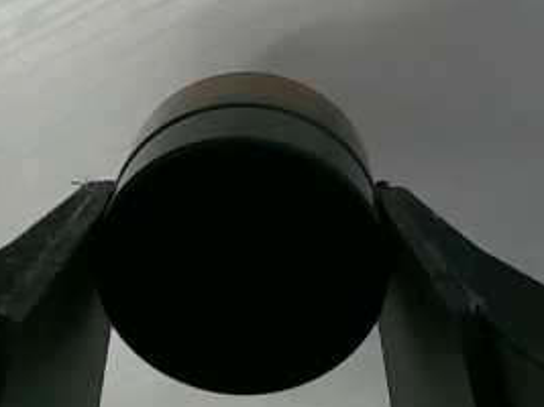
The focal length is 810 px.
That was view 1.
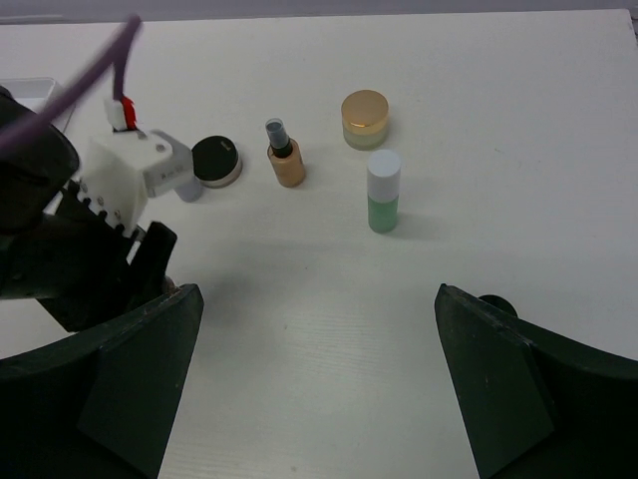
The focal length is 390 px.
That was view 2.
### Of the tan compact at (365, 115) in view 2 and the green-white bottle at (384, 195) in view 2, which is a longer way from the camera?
The tan compact

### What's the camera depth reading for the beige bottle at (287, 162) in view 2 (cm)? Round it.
44 cm

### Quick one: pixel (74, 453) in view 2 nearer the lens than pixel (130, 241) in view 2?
Yes

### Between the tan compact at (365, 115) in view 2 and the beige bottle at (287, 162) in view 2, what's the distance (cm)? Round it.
11 cm

